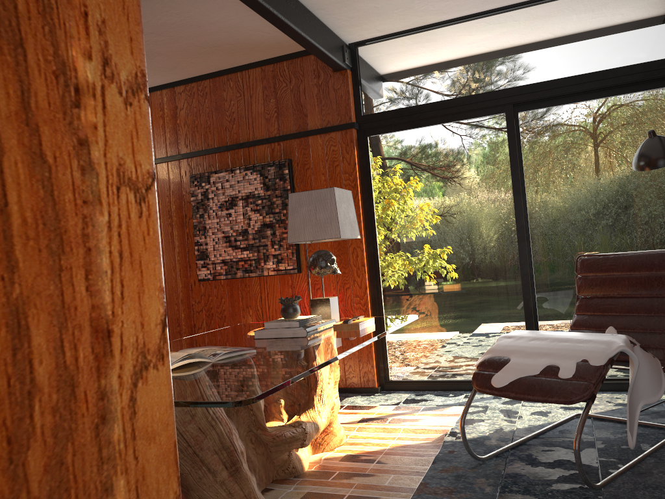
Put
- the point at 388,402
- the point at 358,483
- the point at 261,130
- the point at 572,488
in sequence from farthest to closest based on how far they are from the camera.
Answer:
the point at 261,130 > the point at 388,402 > the point at 358,483 > the point at 572,488

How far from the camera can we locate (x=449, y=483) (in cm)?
242

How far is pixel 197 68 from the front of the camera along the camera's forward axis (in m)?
4.52

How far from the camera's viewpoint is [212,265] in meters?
4.60

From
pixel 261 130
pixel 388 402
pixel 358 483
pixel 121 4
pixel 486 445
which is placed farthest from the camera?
pixel 261 130

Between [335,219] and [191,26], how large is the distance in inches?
68.7

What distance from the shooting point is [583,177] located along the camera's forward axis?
375 centimetres

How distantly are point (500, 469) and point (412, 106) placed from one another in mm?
2546

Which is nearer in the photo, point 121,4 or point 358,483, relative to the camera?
point 121,4

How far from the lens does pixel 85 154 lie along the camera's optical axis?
0.37m

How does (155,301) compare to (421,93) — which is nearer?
(155,301)

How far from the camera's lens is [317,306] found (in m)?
3.18

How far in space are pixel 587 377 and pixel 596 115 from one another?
2.11m

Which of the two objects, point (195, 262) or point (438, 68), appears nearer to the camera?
point (438, 68)

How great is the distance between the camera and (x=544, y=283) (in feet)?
12.6

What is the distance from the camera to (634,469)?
2.40 meters

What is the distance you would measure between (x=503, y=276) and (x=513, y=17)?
1739 mm

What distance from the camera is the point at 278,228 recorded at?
4376mm

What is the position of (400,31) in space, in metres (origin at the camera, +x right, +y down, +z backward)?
(0.49, -1.56, -4.13)

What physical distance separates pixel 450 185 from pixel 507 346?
162cm

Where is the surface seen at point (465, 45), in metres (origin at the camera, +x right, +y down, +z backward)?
(0.92, -1.41, -3.98)

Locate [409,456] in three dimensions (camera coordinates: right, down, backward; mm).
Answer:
(372, 1001, -2786)

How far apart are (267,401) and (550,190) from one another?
2320mm
